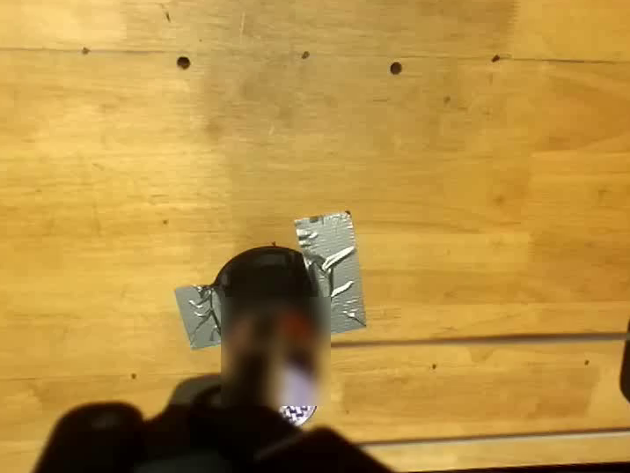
1. Which is farther from the spot the photo was taken from, pixel [553, 5] or pixel [557, 179]? Answer in a sentence.
Pixel [557, 179] is the more distant one.
2. In terms of distance from the camera, by what margin does pixel [473, 406] exceed pixel [323, 226] in mm? Tell me briefly.
117 mm.
3. Estimate depth: pixel [386, 355]. (in mm) Tell me briefly.
Depth: 636 mm.
4. I'm checking: pixel [501, 322] further than 1200 mm from the camera? Yes or no?
No
5. Work out how far pixel [539, 401] is from the camera's viewpoint. (in mm) Tell me briefly.
Roughly 680 mm.
6. Give me the direct distance from pixel [501, 322] to pixel [557, 179]. (in mm) Tell me briefly.
Best guess: 155 mm.
